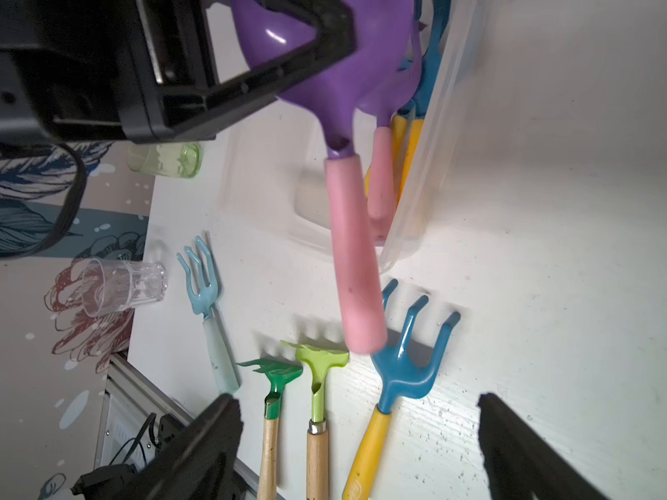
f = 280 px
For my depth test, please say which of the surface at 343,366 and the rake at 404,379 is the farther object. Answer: The surface at 343,366.
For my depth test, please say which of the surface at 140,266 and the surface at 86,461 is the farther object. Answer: The surface at 86,461.
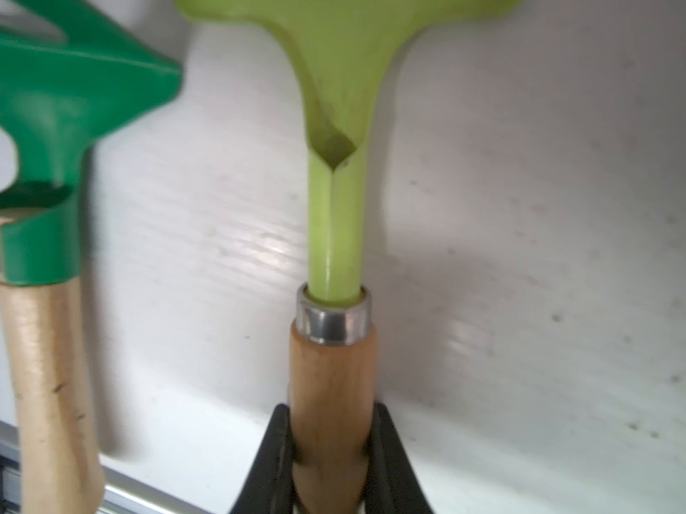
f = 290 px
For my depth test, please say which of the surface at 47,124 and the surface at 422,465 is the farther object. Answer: The surface at 422,465.
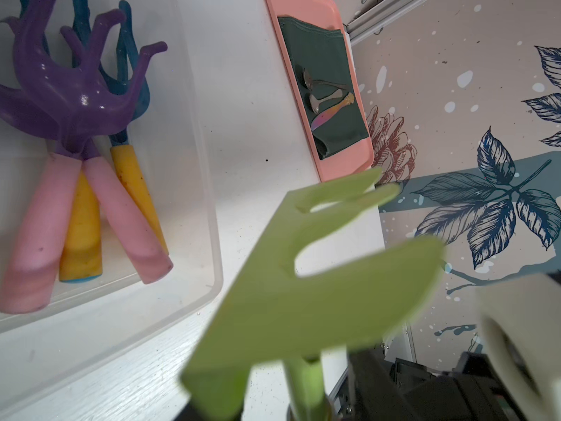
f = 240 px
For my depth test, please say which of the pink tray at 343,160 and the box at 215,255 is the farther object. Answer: The pink tray.
